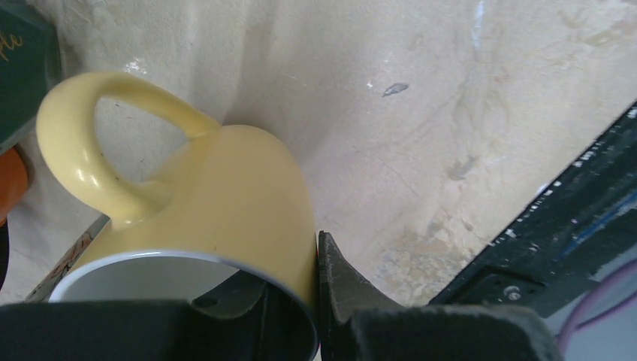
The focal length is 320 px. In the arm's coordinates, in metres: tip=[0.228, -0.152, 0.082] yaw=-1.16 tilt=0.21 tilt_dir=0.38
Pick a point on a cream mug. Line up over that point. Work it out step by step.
Cream mug: pixel (215, 218)
Going straight down, the gripper lands at: (306, 236)
Error right in the image: about -0.026 m
Error up in the image: about 0.038 m
Image right, in the arm's axes = (cos(yaw), sin(yaw)) = (cos(-1.16), sin(-1.16)) = (0.399, -0.917)
Image up, in the arm's axes = (-sin(yaw), cos(yaw)) = (0.917, 0.399)
Move = error right * image right + error up * image up = -0.026 * (0.399, -0.917) + 0.038 * (0.917, 0.399) = (0.024, 0.039) m
Goal = tip + move = (0.228, -0.152) + (0.024, 0.039) = (0.252, -0.113) m
Distance to move = sqrt(0.024^2 + 0.039^2) = 0.046 m
Lined up to begin with (within 0.02 m)? 0.046 >= 0.02, so no
